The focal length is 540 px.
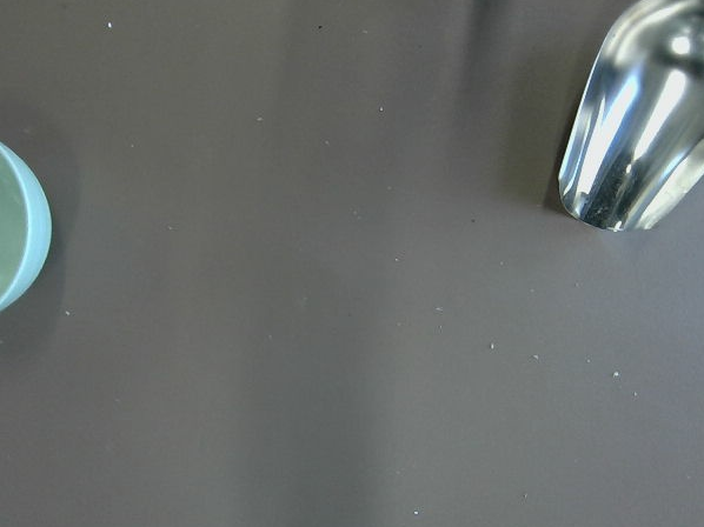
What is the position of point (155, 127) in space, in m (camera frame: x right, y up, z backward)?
(-0.137, 0.095, -0.381)

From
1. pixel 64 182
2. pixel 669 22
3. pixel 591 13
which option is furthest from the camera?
pixel 64 182

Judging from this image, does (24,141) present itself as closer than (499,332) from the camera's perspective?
No

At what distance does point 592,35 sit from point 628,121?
0.067m

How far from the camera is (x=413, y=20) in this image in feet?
1.203

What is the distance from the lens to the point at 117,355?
386 millimetres

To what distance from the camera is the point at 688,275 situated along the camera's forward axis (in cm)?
35.4

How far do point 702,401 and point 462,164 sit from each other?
0.728 ft

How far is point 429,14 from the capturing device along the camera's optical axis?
36.6 centimetres

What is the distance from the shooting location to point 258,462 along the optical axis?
0.378 m

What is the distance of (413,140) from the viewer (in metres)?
0.367

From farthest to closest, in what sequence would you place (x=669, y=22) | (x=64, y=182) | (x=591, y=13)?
(x=64, y=182) → (x=591, y=13) → (x=669, y=22)

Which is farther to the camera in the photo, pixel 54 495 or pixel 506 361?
pixel 54 495

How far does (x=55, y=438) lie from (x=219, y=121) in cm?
25.4

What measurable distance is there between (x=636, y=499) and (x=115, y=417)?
359mm

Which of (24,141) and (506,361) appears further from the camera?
(24,141)

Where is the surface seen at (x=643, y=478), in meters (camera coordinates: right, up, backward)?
(0.192, -0.142, -0.357)

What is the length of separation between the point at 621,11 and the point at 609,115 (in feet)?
0.259

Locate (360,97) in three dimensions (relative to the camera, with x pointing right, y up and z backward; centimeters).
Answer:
(0.6, 11.4, -37.0)

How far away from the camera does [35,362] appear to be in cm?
39.1

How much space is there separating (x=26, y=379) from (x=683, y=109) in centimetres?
47.6

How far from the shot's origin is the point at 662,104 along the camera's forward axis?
0.333 m

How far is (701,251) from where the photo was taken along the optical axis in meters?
0.353
